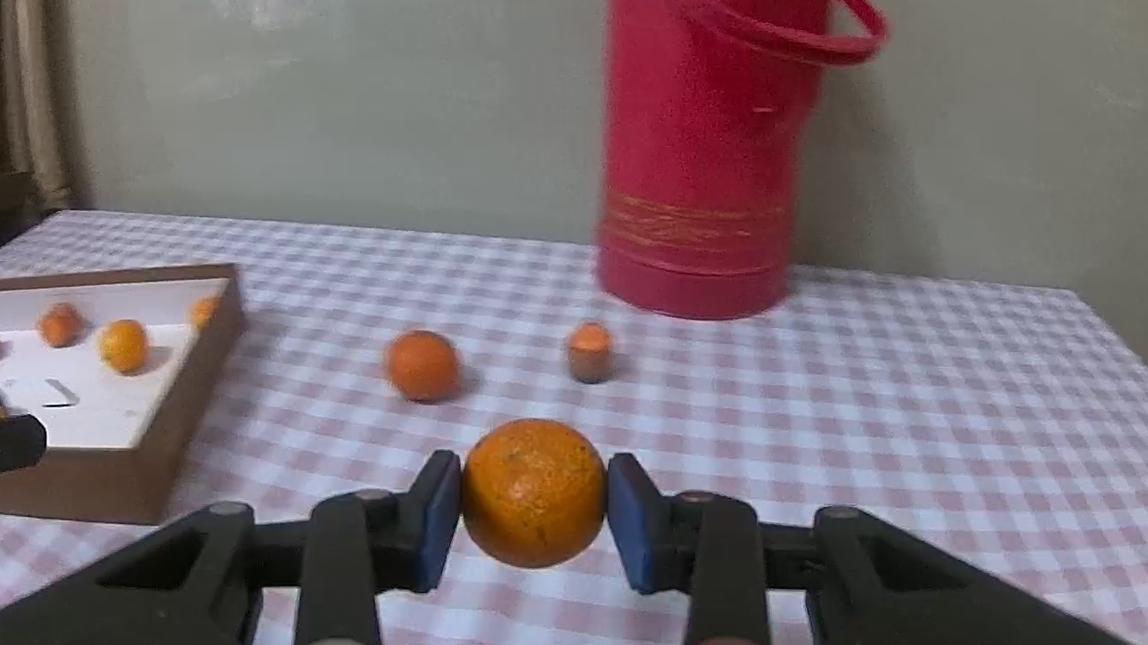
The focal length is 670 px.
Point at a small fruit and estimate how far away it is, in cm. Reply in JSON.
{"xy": [424, 371], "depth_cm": 35.6}
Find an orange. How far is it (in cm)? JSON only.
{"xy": [533, 478], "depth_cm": 13.0}
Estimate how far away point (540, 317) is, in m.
0.46
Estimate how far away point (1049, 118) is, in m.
0.45
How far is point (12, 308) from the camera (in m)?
0.41
